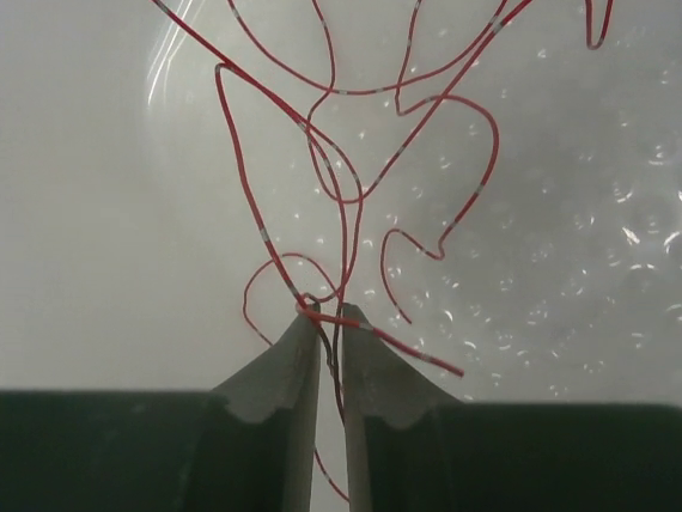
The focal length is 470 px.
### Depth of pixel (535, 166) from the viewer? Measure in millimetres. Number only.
198

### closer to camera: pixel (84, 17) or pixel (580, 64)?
pixel (580, 64)

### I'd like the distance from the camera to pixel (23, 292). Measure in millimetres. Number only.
190

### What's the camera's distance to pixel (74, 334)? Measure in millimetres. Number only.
195

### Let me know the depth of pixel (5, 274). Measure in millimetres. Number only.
188

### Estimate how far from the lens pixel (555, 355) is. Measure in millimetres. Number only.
200

